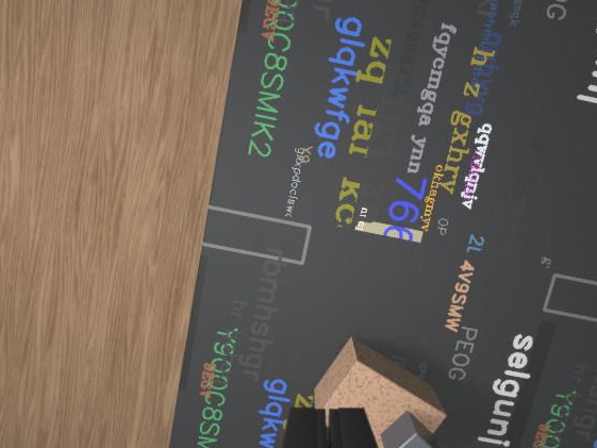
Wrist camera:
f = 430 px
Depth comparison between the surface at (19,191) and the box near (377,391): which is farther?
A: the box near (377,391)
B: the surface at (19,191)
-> B: the surface at (19,191)
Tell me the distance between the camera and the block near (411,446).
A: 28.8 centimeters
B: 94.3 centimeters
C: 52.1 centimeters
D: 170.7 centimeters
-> A: 28.8 centimeters
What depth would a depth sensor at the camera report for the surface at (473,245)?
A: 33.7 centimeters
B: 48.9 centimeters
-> A: 33.7 centimeters
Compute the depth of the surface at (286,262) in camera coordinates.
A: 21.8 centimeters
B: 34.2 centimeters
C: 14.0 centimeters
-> B: 34.2 centimeters
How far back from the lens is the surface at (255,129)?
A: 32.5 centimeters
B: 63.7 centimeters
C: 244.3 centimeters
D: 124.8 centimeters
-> A: 32.5 centimeters
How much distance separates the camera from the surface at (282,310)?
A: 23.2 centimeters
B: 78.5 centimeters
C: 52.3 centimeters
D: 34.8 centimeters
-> D: 34.8 centimeters
